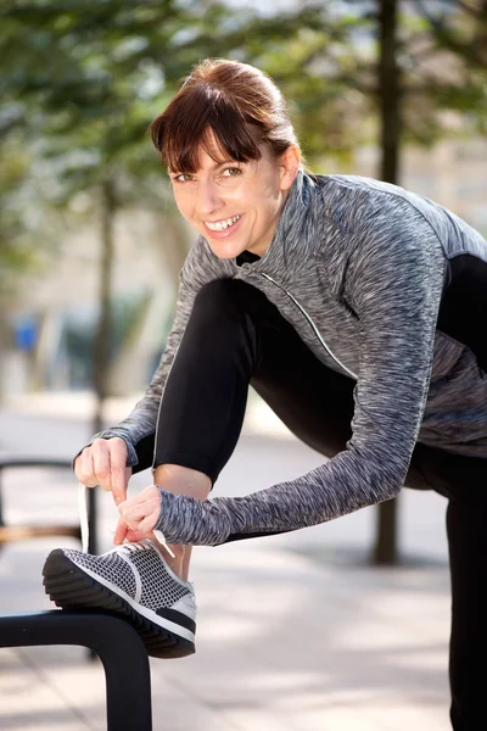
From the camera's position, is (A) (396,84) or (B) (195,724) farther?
(A) (396,84)

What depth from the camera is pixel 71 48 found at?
6.05 meters

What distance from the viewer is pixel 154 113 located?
257 inches

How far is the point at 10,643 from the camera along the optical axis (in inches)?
62.7

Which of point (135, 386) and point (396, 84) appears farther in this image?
point (135, 386)

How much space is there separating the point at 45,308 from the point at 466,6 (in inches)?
1163

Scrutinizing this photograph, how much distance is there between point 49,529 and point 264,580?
1842mm

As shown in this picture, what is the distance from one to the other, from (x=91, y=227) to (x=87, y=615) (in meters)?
14.4

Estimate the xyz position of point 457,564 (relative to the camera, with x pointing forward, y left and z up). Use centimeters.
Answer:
(238, -43, -40)

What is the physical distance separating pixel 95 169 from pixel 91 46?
81.9 inches

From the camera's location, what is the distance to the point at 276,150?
1999 mm

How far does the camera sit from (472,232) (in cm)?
222

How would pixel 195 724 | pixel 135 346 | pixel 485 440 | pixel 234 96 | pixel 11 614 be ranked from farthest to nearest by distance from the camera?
1. pixel 135 346
2. pixel 195 724
3. pixel 485 440
4. pixel 234 96
5. pixel 11 614

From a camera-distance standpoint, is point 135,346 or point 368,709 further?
point 135,346

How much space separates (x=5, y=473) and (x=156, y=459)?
10.1 m

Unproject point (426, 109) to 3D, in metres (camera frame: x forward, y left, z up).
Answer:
(6.59, -1.03, 1.43)

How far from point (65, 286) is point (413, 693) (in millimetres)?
33245

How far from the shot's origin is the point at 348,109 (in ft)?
22.0

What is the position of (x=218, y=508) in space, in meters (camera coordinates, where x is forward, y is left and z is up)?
(1.77, 0.04, -0.22)

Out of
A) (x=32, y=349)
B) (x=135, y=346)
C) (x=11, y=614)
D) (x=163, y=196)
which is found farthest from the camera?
(x=32, y=349)

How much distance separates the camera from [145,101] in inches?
255

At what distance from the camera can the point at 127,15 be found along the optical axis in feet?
19.4

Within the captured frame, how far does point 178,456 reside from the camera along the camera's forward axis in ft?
6.57
